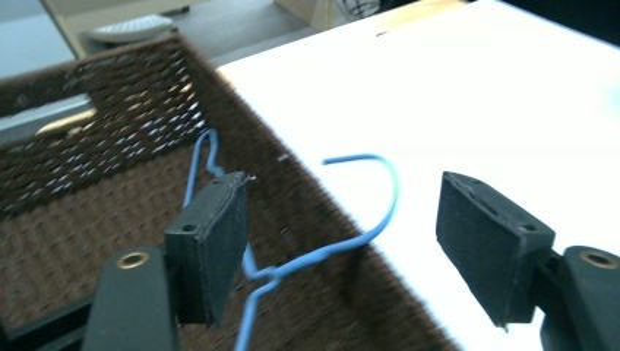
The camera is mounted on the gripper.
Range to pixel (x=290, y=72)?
about 45.6 cm
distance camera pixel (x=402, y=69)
about 45.8 cm
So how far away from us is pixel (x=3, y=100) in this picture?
about 24.0 cm
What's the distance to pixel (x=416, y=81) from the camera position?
about 44.0 cm
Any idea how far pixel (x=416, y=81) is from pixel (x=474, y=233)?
about 40.1 cm
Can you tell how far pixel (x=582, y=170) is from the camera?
about 33.4 cm
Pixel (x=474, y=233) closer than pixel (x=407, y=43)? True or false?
true
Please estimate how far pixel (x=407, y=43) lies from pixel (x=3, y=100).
about 49.7 cm
